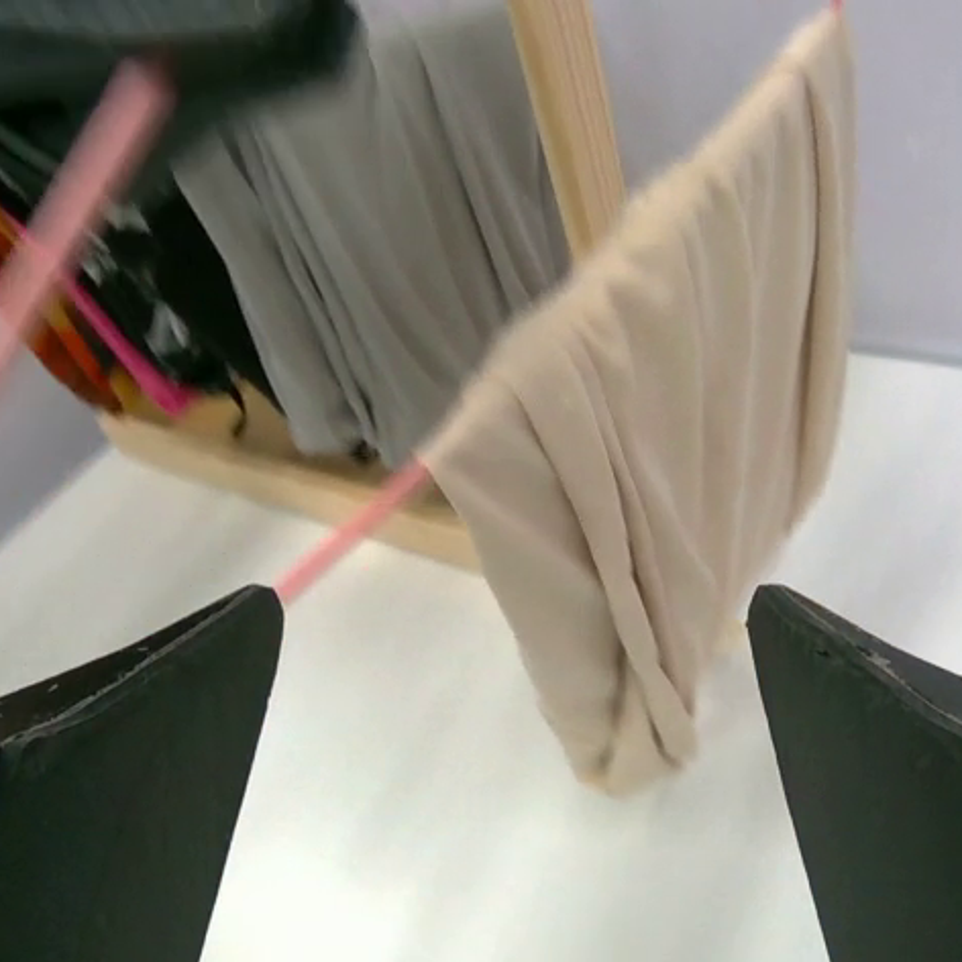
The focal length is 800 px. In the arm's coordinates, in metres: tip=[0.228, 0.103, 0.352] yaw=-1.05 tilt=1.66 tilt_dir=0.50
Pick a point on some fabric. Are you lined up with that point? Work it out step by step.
Fabric: pixel (380, 215)
Where the gripper would land if lowered straight down: below the picture
Error right in the picture ≈ -0.096 m
Error up in the picture ≈ 0.334 m
Picture right, in the arm's axes = (cos(yaw), sin(yaw)) = (cos(-1.05), sin(-1.05)) = (0.498, -0.867)
Picture up, in the arm's axes = (-sin(yaw), cos(yaw)) = (0.867, 0.498)
Move = error right · picture right + error up · picture up = -0.096 · (0.498, -0.867) + 0.334 · (0.867, 0.498) = (0.242, 0.250) m
New position = tip + move = (0.228, 0.103) + (0.242, 0.250) = (0.470, 0.353) m
Distance to move = √(0.242² + 0.250²) = 0.348 m
Lined up (within 0.02 m)? 0.348 ≥ 0.02, so no
